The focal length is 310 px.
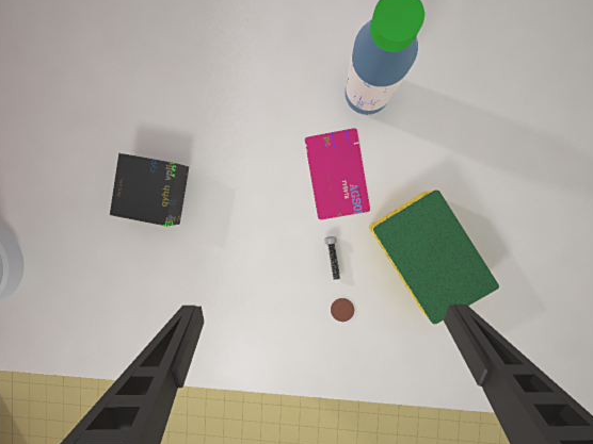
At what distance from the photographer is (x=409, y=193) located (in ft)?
1.032

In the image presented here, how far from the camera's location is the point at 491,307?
12.40 inches

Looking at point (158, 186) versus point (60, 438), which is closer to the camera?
point (158, 186)

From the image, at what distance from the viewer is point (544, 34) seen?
294 mm

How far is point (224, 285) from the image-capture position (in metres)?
0.337

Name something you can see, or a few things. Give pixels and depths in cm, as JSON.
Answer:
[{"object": "coin", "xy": [342, 310], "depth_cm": 32.6}, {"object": "box", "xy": [148, 190], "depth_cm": 30.5}, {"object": "sponge", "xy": [433, 255], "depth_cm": 28.4}, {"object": "bolt", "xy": [333, 257], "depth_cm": 31.6}, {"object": "bottle", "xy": [384, 51], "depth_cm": 20.1}, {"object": "card", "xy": [337, 174], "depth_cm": 31.8}]

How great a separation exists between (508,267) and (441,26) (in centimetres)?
24.7

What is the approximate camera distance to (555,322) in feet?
1.019

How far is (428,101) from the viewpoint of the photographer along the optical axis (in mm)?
307

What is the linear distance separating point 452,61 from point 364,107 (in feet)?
0.340

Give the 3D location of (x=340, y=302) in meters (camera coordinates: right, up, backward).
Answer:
(0.046, -0.083, -0.325)

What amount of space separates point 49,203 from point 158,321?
0.575 ft

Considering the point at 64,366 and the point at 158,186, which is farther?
the point at 64,366

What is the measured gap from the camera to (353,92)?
0.895ft

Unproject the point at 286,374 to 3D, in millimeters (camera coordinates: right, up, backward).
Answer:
(-10, -161, -337)

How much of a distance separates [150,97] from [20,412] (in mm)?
1283

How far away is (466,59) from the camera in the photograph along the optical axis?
0.302m
